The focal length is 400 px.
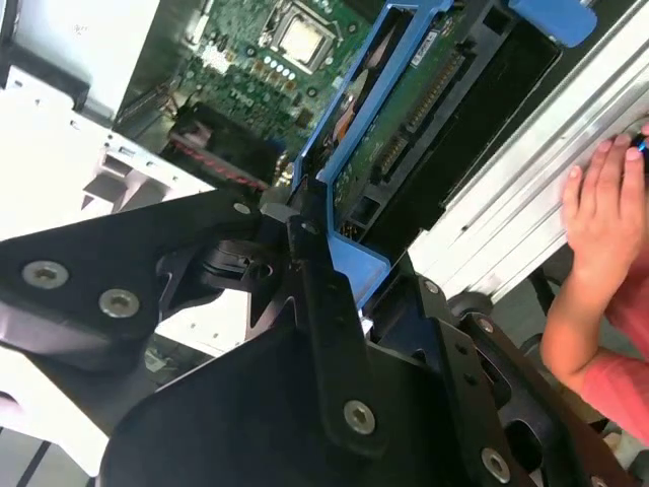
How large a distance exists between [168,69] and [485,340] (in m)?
0.400

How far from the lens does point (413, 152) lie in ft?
0.386

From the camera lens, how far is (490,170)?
511 millimetres

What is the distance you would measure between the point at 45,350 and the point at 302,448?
0.045 metres

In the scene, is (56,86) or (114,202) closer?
(56,86)

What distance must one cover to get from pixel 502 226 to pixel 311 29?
1.178 ft

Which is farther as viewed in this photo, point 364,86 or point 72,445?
point 364,86

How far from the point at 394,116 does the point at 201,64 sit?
36.6 cm

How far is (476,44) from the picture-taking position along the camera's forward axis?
0.333ft

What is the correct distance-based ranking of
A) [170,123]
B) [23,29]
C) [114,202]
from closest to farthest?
[23,29]
[170,123]
[114,202]

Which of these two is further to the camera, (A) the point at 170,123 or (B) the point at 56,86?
(A) the point at 170,123

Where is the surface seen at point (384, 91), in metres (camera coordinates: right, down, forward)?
(0.021, -0.051, 0.137)

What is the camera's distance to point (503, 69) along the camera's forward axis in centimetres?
10.3

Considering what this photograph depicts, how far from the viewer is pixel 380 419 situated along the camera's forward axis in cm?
6.8

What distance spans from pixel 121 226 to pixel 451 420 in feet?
0.258

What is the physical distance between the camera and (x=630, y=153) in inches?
17.72

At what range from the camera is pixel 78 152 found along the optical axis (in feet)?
1.609

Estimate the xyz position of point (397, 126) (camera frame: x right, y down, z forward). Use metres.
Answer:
(0.022, -0.034, 0.119)

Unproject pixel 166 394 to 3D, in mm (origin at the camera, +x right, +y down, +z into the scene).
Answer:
(-25, 24, 63)

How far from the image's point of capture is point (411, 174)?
0.395ft

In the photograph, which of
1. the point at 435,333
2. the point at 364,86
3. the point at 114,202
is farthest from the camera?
the point at 114,202

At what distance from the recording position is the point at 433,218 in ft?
0.416

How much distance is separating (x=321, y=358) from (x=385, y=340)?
0.056m
